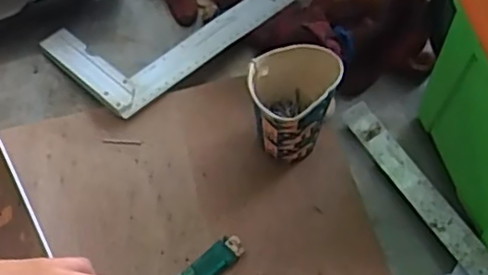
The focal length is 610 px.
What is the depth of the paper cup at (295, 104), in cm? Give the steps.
Opposite edges: (295, 45), (295, 163)
Real size ≈ 10.8 cm
Size in pixels = 163 - 45 = 118 px
Distance = focal length * real size / size in pixels = 610 * 10.8 / 118 = 55.8 cm
